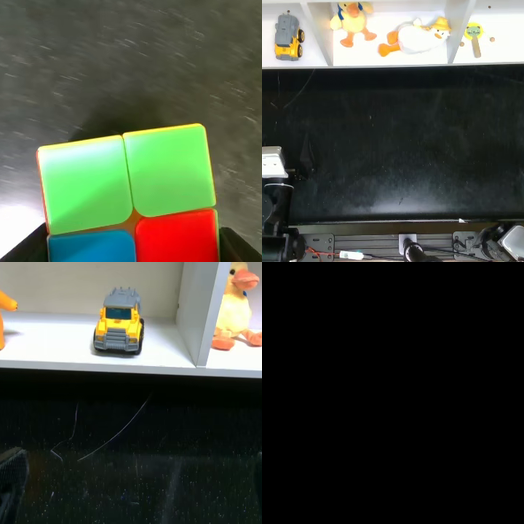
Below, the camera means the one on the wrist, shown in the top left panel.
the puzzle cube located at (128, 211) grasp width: 2.6 cm.
